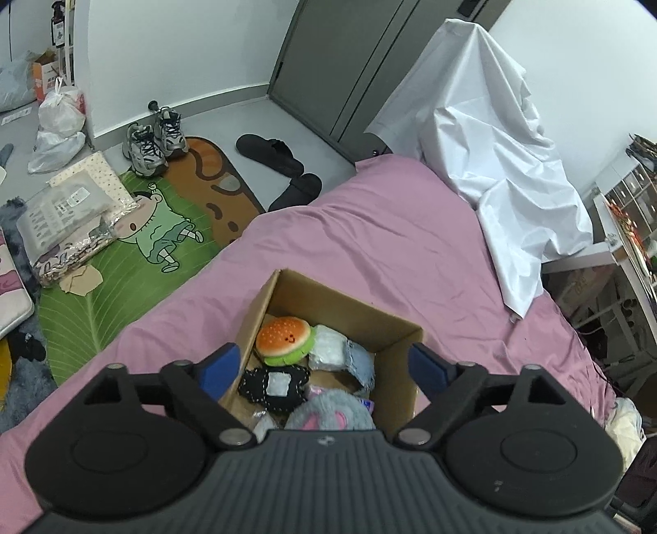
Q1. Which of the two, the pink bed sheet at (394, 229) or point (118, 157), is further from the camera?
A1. Point (118, 157)

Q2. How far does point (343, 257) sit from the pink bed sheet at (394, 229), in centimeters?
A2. Around 11.5 centimeters

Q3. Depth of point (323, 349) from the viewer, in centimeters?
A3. Around 29.5 centimeters

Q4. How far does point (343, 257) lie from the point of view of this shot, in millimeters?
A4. Around 399 millimeters

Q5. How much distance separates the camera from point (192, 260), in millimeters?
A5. Around 789 millimeters

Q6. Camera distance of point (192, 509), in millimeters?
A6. Around 37 millimeters

